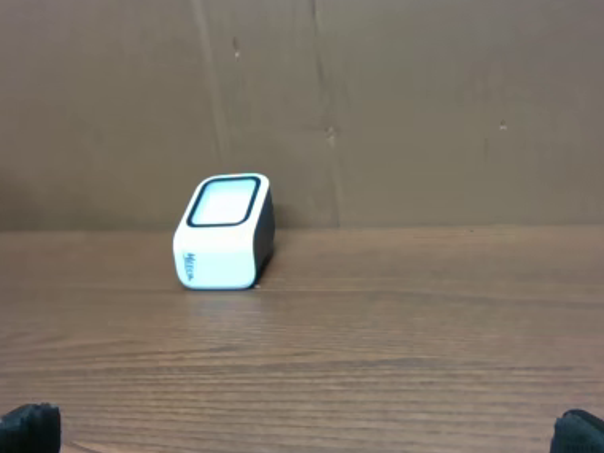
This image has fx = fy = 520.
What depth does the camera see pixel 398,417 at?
Approximately 34.3 cm
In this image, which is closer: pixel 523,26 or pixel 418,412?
Pixel 418,412
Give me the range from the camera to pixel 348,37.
Approximately 56.3 cm
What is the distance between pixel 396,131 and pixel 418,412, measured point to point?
Approximately 33.9 cm
